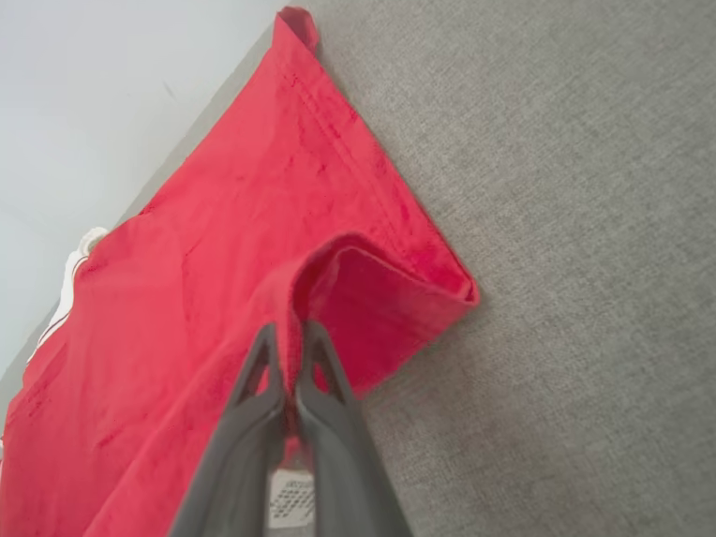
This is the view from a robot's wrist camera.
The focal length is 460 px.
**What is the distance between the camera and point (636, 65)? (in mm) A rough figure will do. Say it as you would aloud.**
One hundred fifty-three millimetres.

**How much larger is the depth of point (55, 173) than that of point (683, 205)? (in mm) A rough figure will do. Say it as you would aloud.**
Four hundred forty-three millimetres.

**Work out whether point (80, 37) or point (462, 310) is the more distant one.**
Point (80, 37).

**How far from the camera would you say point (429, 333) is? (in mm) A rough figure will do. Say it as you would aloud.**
One hundred fifty-five millimetres.

